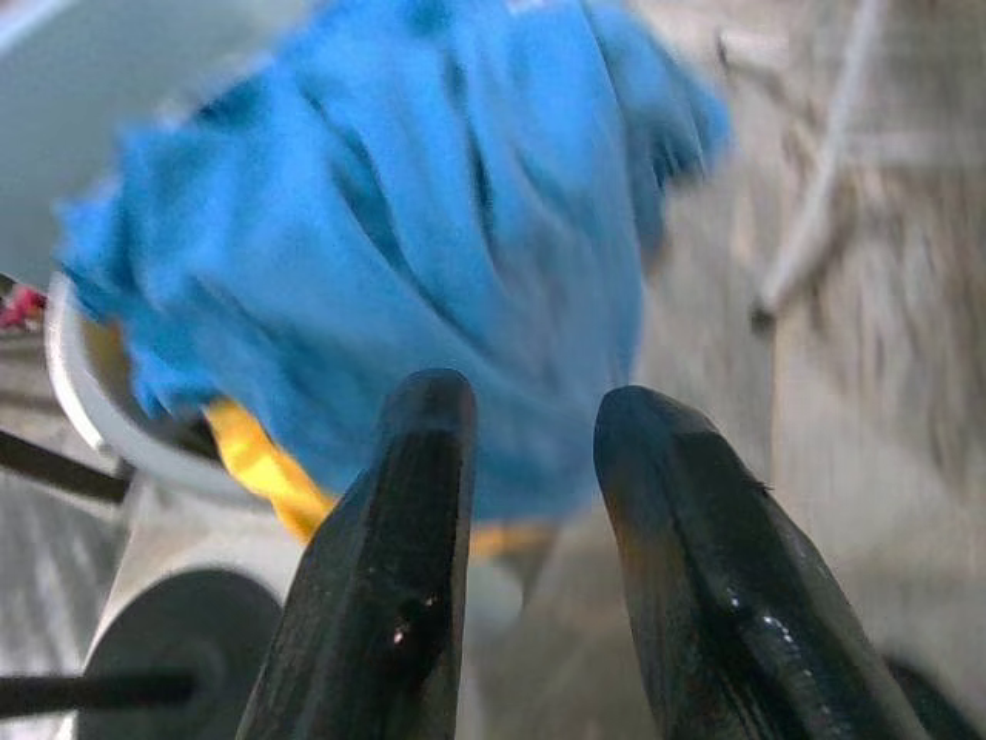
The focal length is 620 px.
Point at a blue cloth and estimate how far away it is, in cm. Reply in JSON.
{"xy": [429, 191], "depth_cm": 19.7}
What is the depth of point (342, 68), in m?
0.236
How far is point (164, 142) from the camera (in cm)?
22.9
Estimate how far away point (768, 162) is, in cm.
102.4
